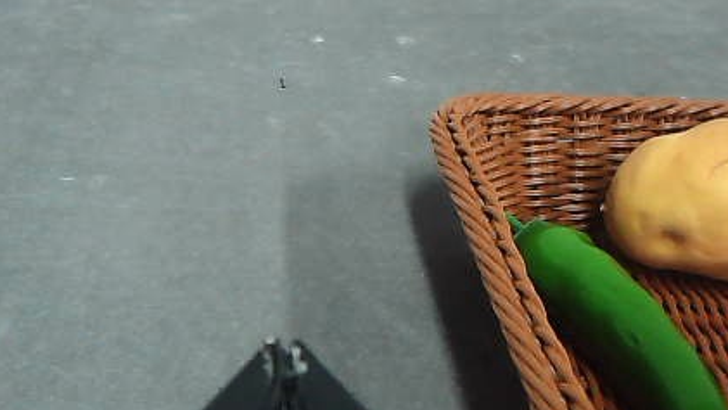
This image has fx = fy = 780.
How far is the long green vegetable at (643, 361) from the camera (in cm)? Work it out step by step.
True size: about 3.0 cm
Edge pixels: (608, 384), (684, 335)
Apparent size = sqrt((684 - 608)^2 + (384 - 335)^2) = 90 px
Distance = focal length * true size / apparent size = 780 * 3.0 / 90 = 26.0 cm
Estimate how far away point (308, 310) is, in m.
0.33
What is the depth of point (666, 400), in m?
0.24
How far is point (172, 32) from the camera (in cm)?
57.5
